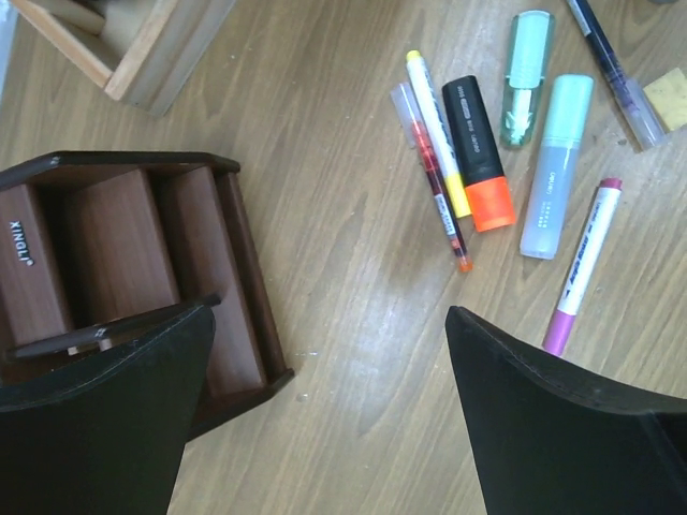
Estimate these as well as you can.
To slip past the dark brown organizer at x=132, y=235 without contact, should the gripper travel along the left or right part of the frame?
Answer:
Right.
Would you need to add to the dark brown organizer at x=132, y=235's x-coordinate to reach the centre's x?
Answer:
Yes.
